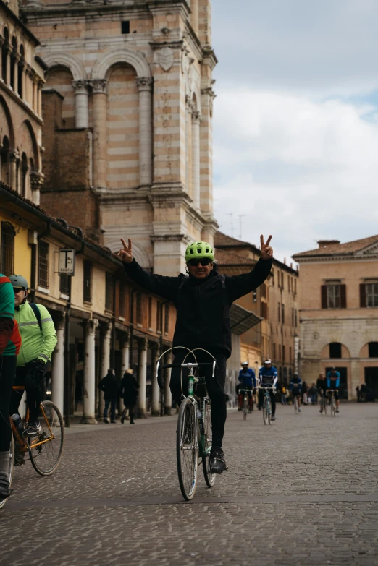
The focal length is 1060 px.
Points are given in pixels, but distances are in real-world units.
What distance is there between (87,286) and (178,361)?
81.6 ft

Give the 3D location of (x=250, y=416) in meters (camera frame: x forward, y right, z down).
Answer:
(38.22, 2.21, 4.81)

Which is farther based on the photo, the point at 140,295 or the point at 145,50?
the point at 145,50

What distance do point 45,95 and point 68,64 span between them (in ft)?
17.7

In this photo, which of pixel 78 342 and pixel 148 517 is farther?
pixel 78 342

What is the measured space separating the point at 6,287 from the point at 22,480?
11.7 feet

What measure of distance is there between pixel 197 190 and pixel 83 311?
100 feet

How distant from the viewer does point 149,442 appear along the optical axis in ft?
61.4

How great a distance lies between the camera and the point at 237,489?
30.9 feet

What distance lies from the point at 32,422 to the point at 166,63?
47.1 metres

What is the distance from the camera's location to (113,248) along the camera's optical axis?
186ft

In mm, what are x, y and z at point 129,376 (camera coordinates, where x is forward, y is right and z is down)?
(33094, -1845, 2920)

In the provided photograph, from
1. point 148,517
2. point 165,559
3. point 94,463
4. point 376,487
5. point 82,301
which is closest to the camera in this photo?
point 165,559

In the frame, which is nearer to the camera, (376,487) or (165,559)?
(165,559)

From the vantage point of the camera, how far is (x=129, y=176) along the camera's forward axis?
57.4m

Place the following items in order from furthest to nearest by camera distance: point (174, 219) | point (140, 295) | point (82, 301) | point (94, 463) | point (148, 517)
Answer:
point (174, 219)
point (140, 295)
point (82, 301)
point (94, 463)
point (148, 517)

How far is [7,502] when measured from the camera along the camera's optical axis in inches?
345

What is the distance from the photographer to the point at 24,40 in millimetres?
37562

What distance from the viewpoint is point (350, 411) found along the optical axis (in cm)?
4478

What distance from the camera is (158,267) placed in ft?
183

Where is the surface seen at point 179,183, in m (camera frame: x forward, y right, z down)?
(55.59, -0.51, -5.21)

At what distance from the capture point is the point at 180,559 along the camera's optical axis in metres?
5.85

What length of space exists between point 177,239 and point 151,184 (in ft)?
11.0
